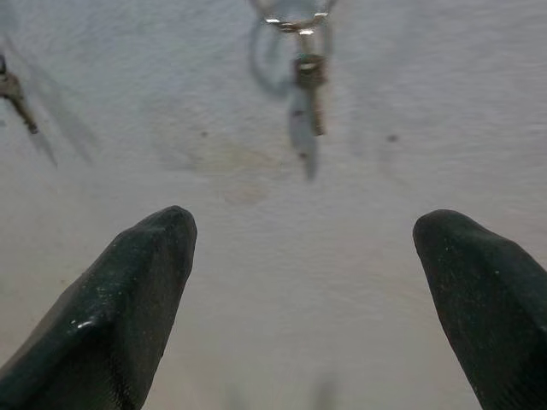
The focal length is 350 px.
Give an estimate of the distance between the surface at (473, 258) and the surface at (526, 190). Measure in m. 0.117
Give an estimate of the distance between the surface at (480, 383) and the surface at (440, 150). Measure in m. 0.119
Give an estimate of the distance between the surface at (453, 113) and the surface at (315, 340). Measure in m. 0.210
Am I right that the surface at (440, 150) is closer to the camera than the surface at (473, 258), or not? nope
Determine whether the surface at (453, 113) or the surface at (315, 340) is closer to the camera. surface at (453, 113)
